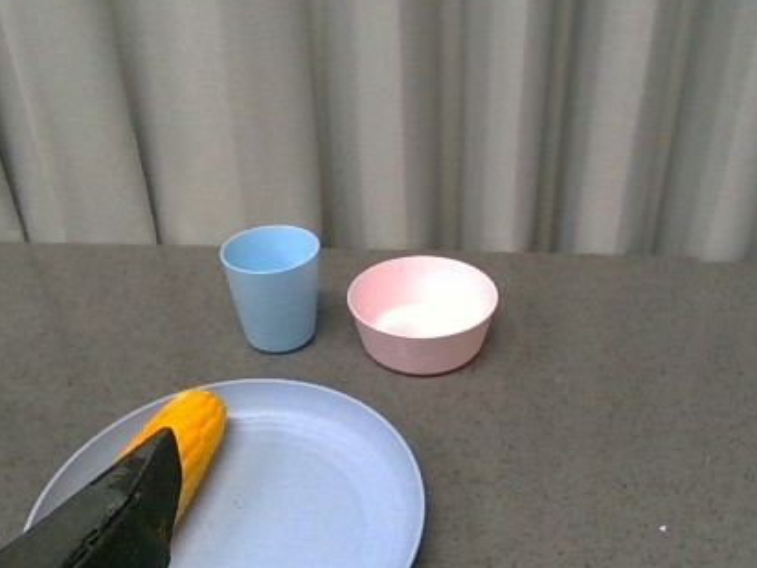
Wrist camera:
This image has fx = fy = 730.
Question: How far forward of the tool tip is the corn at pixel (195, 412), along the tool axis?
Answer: 0.286 meters

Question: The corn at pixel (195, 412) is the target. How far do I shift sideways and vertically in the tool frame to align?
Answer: left 0.144 meters; down 0.235 meters

